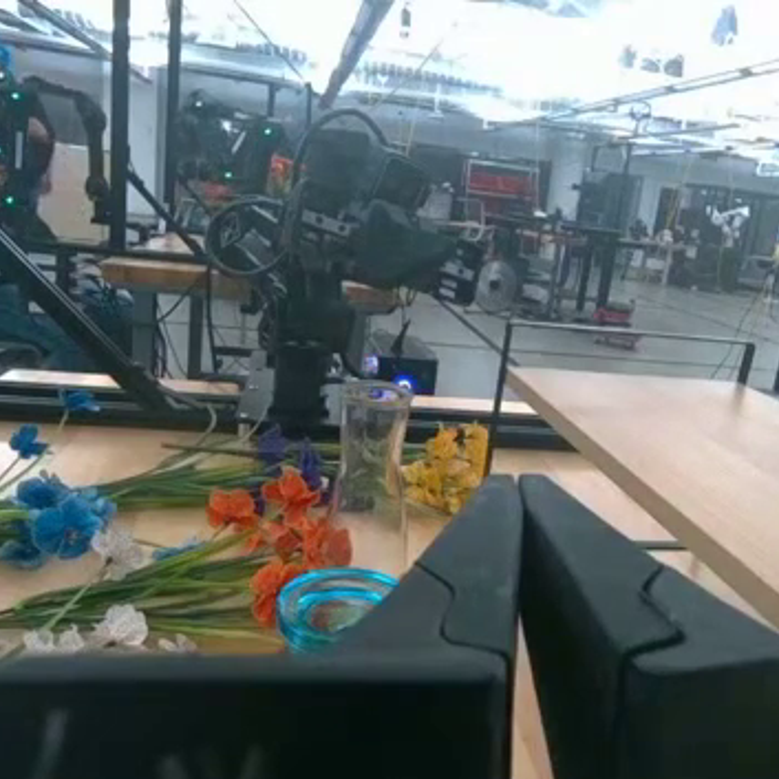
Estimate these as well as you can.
Can you tell me the distance from the gripper's fingers to the vase near (367, 499)? Roughly is fine. Tell me briefly. Answer: 16 inches away.
